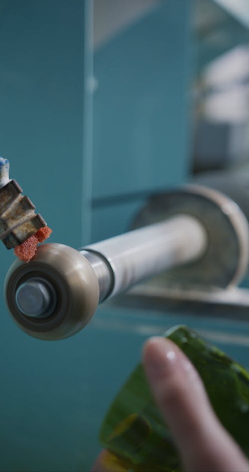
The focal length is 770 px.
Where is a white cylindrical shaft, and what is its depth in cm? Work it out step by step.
Location: (151, 249)
Endpoints: (109, 264), (205, 231)
Apparent span = √((205 - 109)² + (264 - 231)²) = 102 px
True span ≈ 11.6 cm
Distance from the camera = focal length · true span / apparent span = 770 · 11.6 / 102 = 87.6 cm
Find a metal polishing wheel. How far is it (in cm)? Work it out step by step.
Location: (52, 292)
Endpoints: (19, 326), (85, 259)
Apparent span = √((85 - 19)² + (326 - 259)²) = 94 px
True span ≈ 7.2 cm
Distance from the camera = focal length · true span / apparent span = 770 · 7.2 / 94 = 59.0 cm
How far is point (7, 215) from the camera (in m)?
0.580
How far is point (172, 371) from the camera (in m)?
0.554
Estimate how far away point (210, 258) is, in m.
1.165
